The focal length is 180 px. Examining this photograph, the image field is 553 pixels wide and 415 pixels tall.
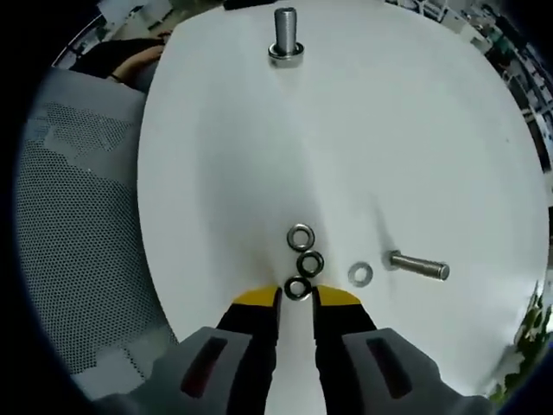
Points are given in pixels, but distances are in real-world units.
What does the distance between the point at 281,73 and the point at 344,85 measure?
6.4 centimetres

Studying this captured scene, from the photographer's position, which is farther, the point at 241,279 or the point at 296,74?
the point at 296,74

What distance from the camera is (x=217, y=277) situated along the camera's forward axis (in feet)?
0.408

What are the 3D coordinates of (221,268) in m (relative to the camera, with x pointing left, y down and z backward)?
(0.051, 0.047, -0.125)

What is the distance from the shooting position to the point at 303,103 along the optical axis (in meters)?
0.142

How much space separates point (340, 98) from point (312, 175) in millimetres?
83

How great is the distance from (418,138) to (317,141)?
4.09 inches

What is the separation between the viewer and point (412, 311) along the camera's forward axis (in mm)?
115

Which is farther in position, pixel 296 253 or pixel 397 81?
pixel 397 81

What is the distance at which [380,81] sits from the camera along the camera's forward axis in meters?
0.146

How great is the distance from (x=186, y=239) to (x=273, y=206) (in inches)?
3.01

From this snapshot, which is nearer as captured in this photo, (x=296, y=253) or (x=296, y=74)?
(x=296, y=253)

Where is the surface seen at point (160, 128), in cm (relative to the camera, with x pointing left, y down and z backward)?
(13.7, -8.3, -14.5)

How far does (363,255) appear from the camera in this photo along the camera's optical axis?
12.4cm

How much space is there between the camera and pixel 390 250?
0.123 meters

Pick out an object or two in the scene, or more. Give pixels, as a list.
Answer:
- grey mesh chair (73, 233)

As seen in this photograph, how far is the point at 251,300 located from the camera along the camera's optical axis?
86 mm

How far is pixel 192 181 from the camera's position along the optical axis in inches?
5.32
